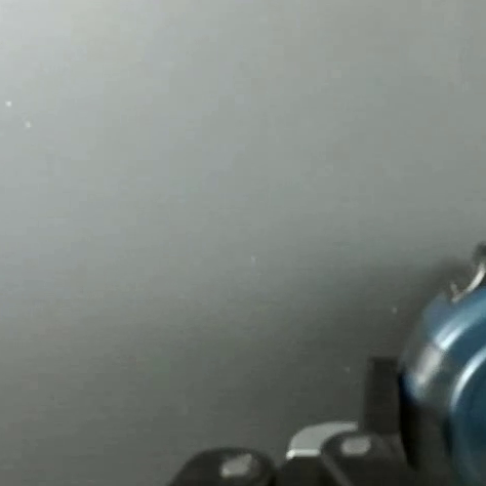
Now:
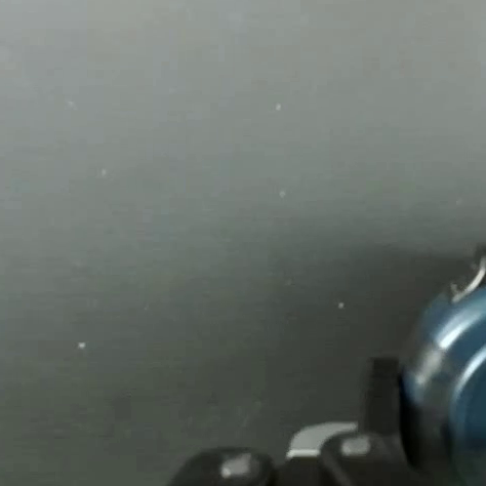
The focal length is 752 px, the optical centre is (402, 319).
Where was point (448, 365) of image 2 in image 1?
moved
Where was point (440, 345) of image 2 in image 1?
moved
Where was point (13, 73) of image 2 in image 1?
hidden
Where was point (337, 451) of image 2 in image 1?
on the gripper
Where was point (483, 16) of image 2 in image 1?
out of view
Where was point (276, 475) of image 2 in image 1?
on the gripper
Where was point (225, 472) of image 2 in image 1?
on the gripper
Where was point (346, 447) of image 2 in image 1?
on the gripper
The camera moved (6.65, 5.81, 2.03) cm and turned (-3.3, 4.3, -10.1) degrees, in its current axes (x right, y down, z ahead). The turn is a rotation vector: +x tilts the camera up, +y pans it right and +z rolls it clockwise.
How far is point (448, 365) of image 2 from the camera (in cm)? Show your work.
Same point in image 1: it moved, so can't triangulate
Estimated depth: about 14.4 cm
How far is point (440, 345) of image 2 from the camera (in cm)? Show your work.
Same point in image 1: it moved, so can't triangulate
Estimated depth: about 14.5 cm
